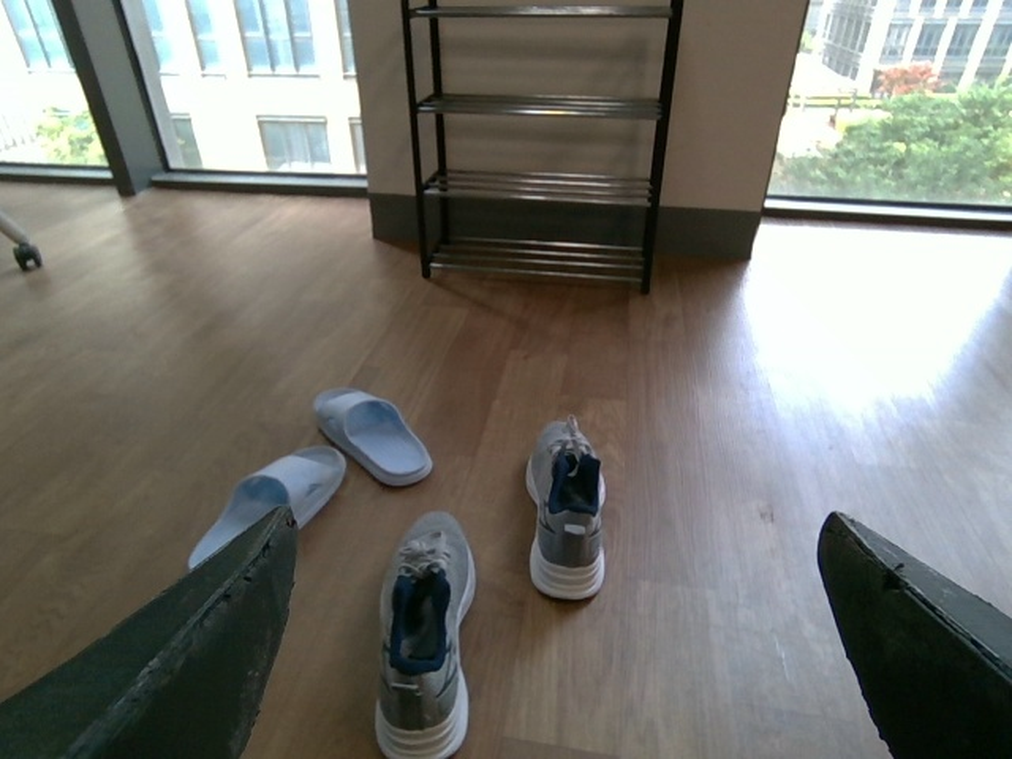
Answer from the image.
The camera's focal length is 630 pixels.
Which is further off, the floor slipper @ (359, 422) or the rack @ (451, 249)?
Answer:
The rack
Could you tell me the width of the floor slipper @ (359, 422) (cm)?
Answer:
9.5 cm
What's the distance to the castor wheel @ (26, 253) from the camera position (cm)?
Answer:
157.1 cm
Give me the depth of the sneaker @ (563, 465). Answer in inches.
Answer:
26.7 in
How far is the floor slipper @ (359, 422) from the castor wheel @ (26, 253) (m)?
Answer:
1.255 m
